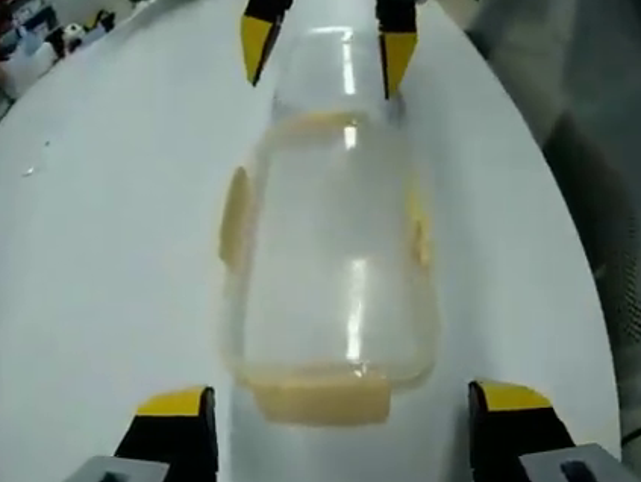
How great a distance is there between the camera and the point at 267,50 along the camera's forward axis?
0.177m

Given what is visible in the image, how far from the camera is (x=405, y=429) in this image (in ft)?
0.428

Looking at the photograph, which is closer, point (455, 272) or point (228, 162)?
point (455, 272)

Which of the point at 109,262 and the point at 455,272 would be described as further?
the point at 109,262

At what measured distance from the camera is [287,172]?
8.67 inches

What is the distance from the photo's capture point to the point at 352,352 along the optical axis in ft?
0.503

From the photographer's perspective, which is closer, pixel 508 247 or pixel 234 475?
pixel 234 475

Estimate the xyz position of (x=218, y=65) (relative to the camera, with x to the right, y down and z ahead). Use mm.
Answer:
(-125, -209, 333)

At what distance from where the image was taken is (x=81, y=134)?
0.320m

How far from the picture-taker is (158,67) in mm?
373

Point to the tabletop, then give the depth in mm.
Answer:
(79, 270), 205 mm

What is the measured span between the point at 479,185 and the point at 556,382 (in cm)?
13.6

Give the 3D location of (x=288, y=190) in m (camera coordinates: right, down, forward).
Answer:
(-0.021, -0.034, 0.212)

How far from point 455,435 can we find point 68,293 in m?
0.280

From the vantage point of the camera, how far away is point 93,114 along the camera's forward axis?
1.122 ft

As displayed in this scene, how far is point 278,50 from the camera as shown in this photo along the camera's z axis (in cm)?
33.0

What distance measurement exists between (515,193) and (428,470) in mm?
180

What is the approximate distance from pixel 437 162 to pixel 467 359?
5.26 inches

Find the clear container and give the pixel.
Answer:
(332, 246)
